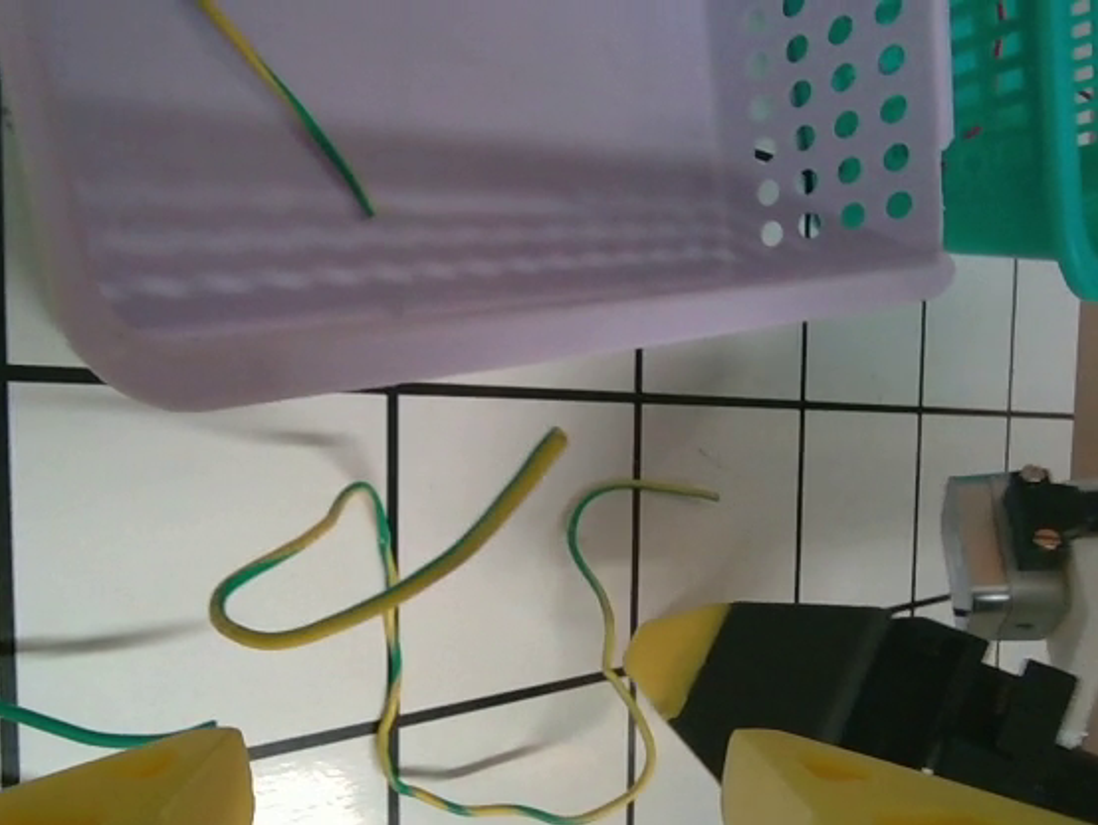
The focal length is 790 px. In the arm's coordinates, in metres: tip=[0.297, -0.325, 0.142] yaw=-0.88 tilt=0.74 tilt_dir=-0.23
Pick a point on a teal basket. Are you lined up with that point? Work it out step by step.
Teal basket: at (1027, 163)
Where the gripper would land if lowered vertically: (183, 597)
Error right in the picture ~ 0.225 m
Error up in the picture ~ 0.126 m
Picture right, in the arm's axes = (cos(yaw), sin(yaw)) = (cos(-0.88), sin(-0.88)) = (0.637, -0.771)
Picture up, in the arm's axes = (-sin(yaw), cos(yaw)) = (0.771, 0.637)
Move = error right * picture right + error up * picture up = 0.225 * (0.637, -0.771) + 0.126 * (0.771, 0.637) = (0.240, -0.093) m
New position = tip + move = (0.297, -0.325) + (0.240, -0.093) = (0.537, -0.418) m
Length of the move = sqrt(0.240**2 + (-0.093)**2) = 0.257 m
Lined up (within 0.02 m)? 0.257 >= 0.02, so no
